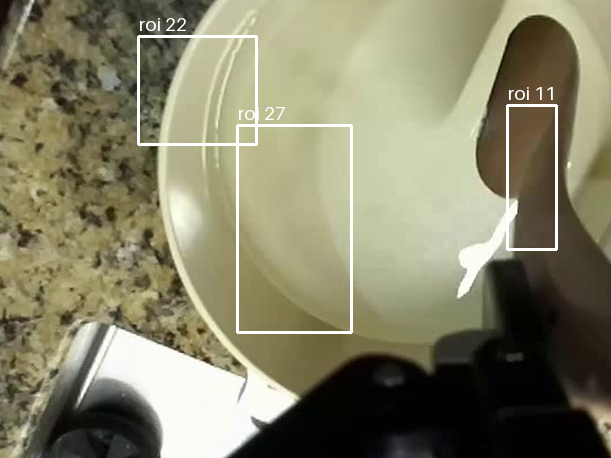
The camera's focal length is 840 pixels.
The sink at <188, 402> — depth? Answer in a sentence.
The depth is 68.7 centimetres.
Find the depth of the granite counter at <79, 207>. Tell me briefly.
Close to 48.6 centimetres.
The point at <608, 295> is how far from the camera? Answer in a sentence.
The depth is 15.4 centimetres.
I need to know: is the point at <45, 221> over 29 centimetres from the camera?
Yes.
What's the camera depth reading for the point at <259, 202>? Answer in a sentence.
The point at <259, 202> sits about 46.3 centimetres away.
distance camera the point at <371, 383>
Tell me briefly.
Looks like 11.7 centimetres.
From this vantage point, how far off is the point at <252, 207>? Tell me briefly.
Maybe 46.3 centimetres.
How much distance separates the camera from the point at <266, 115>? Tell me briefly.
Maybe 44.9 centimetres.
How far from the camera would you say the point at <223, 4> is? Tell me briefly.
Close to 34.7 centimetres.
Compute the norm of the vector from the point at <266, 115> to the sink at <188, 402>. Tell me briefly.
31.8 centimetres or so.
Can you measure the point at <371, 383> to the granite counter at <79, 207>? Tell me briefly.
approx 39.3 centimetres
